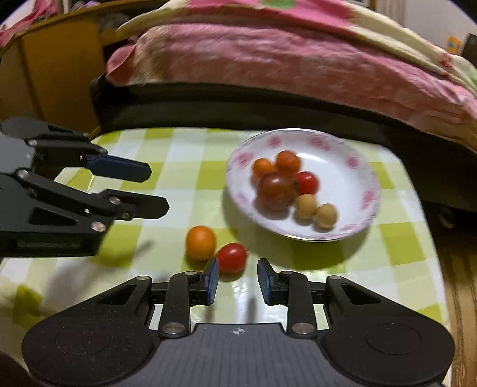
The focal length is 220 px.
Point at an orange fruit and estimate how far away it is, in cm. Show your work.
Location: (200, 243)
Edges: (199, 262), (202, 225)
Apparent size = √((202 − 199)² + (262 − 225)²) = 37 px
Real size ≈ 3.6 cm
Depth = focal length × real size ÷ apparent size = 220 × 3.6 ÷ 37 = 21.4 cm
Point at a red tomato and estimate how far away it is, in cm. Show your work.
Location: (230, 257)
Edges: (229, 243), (235, 274)
Apparent size = √((235 − 229)² + (274 − 243)²) = 32 px
Real size ≈ 2.9 cm
Depth = focal length × real size ÷ apparent size = 220 × 2.9 ÷ 32 = 19.9 cm
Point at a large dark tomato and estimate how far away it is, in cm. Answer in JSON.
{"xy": [275, 187], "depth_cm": 21.7}
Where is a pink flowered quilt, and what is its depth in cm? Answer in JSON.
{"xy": [298, 59], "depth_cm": 26.0}
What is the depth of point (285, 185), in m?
0.217
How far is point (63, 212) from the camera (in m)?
0.090
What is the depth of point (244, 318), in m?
0.175
